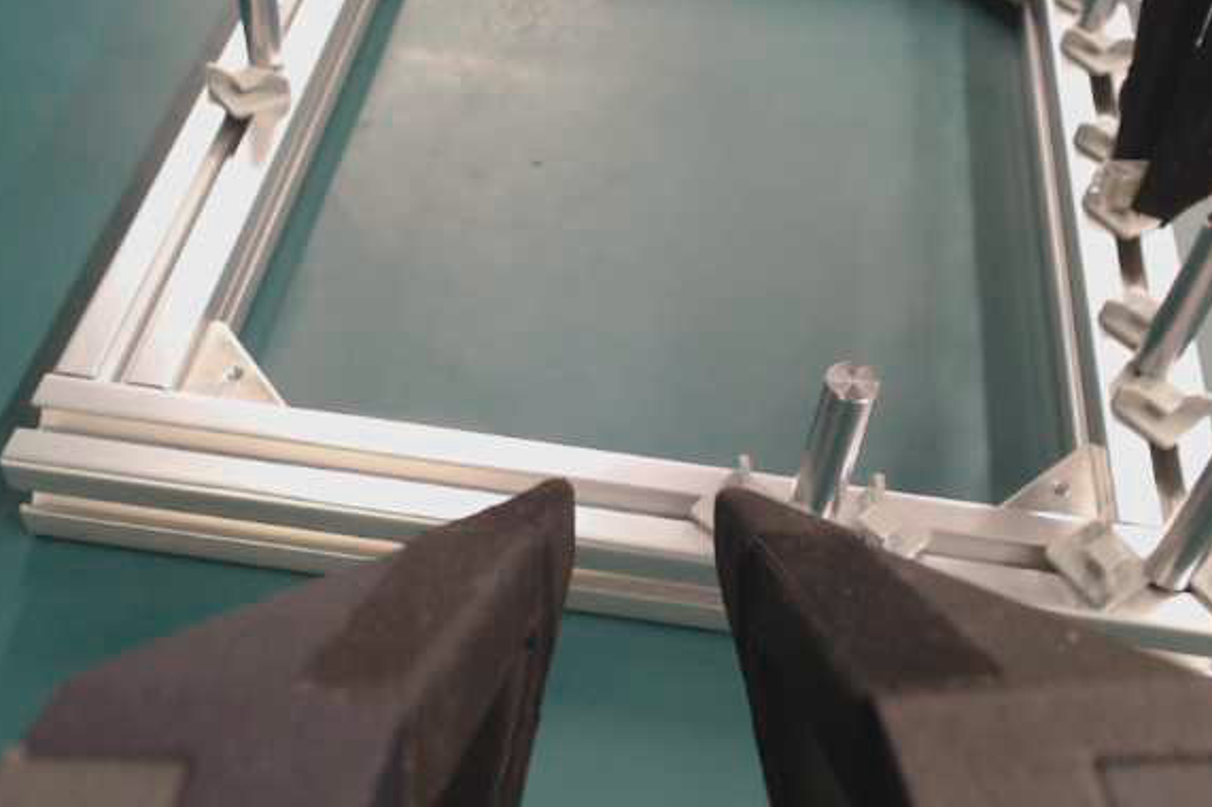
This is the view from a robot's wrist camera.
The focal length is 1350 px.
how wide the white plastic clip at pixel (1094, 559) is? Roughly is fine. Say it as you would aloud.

Two centimetres.

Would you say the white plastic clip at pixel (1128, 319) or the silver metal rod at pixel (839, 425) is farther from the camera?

The white plastic clip.

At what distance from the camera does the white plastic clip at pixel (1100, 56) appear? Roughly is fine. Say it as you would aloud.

Forty-six centimetres.

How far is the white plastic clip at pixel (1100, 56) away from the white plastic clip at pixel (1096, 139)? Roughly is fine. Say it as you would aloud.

Five centimetres.

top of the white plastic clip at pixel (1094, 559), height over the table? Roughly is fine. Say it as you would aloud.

Three centimetres.

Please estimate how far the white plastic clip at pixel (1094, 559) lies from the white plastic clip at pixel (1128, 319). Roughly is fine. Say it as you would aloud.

Nine centimetres.

